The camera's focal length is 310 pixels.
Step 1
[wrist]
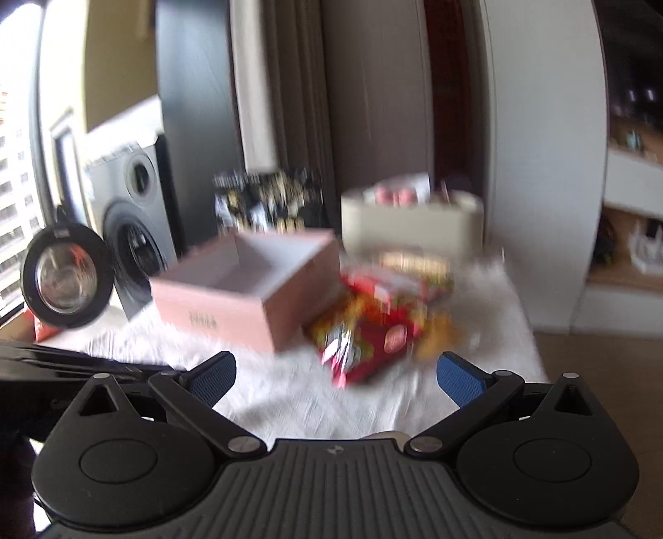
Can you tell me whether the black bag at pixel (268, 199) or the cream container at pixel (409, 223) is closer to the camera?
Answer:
cream container
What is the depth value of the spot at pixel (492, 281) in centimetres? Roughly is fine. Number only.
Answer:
42
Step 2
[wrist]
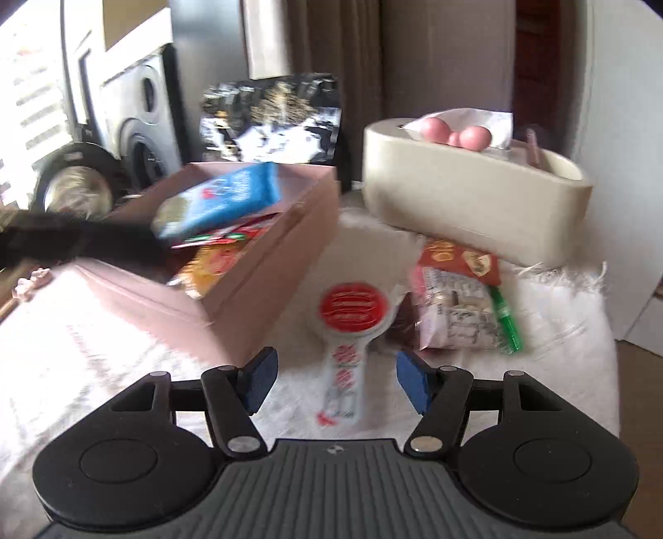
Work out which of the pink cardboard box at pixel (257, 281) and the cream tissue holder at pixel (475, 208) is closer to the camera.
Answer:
pink cardboard box
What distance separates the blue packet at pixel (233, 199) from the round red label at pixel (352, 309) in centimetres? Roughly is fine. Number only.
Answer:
14
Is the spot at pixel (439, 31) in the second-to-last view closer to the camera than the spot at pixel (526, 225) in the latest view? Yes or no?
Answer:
no
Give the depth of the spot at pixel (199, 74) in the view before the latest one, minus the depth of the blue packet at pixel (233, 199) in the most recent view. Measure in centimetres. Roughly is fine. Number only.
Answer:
34
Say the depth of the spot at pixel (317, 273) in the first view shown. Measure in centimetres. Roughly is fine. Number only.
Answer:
40
